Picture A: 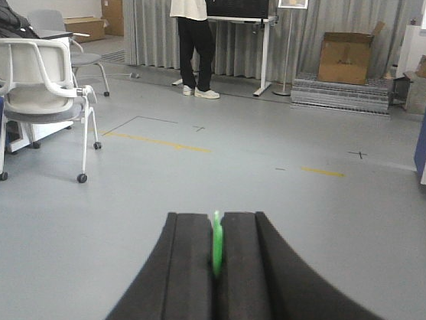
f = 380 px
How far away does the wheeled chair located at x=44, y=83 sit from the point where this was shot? Around 6.5 ft.
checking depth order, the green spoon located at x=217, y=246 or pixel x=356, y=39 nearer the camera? The green spoon located at x=217, y=246.
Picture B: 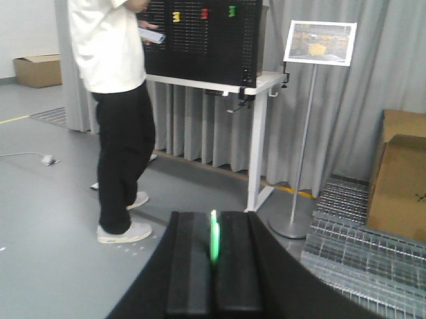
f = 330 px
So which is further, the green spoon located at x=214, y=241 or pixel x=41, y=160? Pixel x=41, y=160.
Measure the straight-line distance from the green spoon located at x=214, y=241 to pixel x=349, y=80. Around 6.8 ft.
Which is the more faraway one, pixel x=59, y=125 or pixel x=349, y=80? Pixel x=59, y=125.
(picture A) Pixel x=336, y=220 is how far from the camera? Around 6.6 ft.
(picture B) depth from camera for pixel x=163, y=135 Around 9.0 ft.
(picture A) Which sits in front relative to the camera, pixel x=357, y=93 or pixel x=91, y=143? Pixel x=91, y=143.
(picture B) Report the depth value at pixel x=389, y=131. Around 5.1 ft.
